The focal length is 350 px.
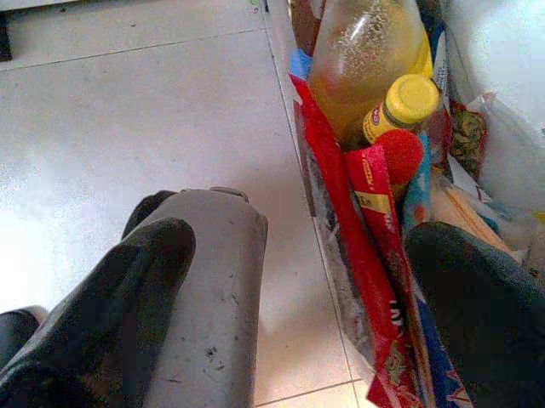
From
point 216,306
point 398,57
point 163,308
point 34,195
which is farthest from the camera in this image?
point 34,195

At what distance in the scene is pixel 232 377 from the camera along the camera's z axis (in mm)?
96

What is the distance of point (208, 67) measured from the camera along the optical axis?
588mm

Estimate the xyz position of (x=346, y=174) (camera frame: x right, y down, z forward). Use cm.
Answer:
(4.7, -1.6, 22.3)

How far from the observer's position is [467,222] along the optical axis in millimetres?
223

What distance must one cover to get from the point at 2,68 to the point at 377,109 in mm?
647

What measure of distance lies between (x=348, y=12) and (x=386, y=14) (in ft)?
0.071

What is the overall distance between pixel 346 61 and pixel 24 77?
58.8 centimetres

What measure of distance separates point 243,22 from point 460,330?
627mm

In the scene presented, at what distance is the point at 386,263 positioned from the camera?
0.710ft

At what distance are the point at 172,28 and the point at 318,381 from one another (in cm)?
63.4

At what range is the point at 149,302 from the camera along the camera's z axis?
0.071 meters

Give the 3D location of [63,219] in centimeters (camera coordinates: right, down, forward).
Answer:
(-33.3, 3.3, 54.4)

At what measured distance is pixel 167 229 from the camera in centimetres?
9.1

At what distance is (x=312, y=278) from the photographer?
0.554m

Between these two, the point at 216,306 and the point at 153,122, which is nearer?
the point at 216,306

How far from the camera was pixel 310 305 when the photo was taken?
0.550 metres

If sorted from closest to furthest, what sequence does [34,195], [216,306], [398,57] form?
[216,306] → [398,57] → [34,195]

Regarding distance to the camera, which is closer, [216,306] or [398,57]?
[216,306]

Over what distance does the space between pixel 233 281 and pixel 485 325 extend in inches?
3.16

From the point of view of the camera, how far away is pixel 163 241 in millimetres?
84

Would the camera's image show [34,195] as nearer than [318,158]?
No

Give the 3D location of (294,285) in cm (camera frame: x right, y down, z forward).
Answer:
(3.4, 13.9, 55.3)
